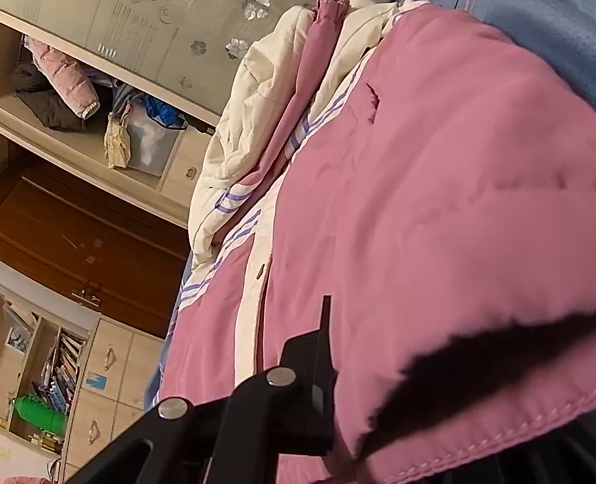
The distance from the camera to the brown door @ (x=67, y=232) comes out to 207.1 cm.
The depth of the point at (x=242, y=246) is 39.9 cm.
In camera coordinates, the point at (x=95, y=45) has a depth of 106.4 cm.
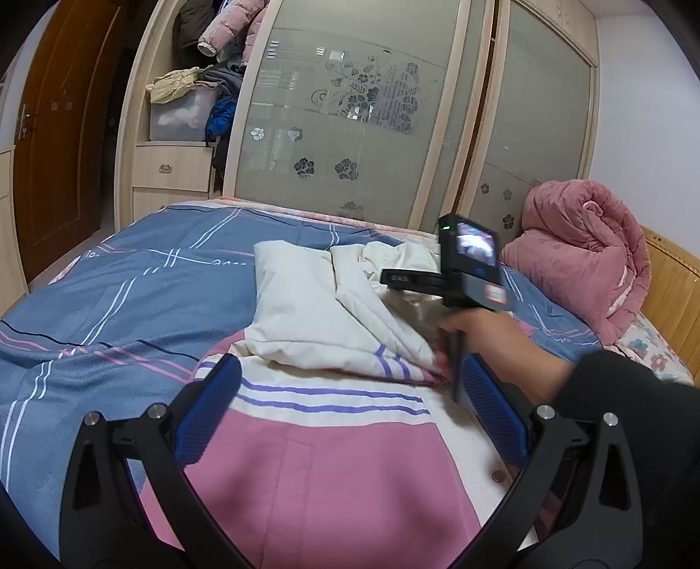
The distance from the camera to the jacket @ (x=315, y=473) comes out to 16.6 cm.
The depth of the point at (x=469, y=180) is 106.2 cm.
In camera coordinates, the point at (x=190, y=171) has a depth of 94.0 cm.
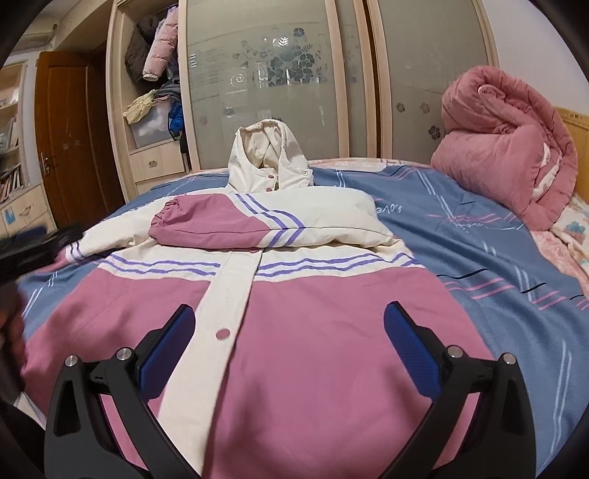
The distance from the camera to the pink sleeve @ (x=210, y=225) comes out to 37.3 cm.
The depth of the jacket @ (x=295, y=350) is 18.0 cm.
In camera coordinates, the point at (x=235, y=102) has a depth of 95.1 cm.
